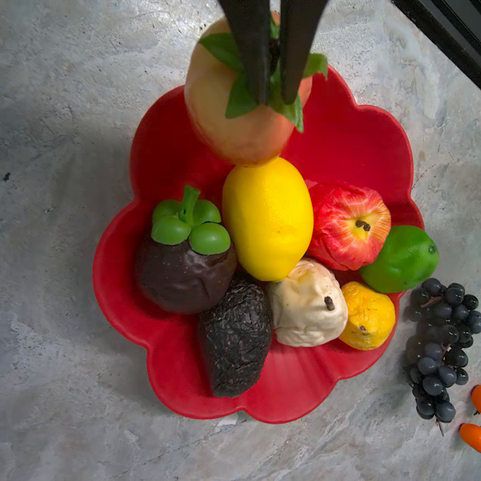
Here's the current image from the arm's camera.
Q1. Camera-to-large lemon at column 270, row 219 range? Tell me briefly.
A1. I'd say 176 millimeters.

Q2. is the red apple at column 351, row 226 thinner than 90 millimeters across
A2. Yes.

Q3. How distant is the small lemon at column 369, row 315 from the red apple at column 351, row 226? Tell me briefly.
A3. I get 72 millimeters.

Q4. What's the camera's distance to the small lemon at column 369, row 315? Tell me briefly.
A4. Depth: 218 millimeters.

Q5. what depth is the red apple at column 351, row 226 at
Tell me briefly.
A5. Looks like 196 millimeters.

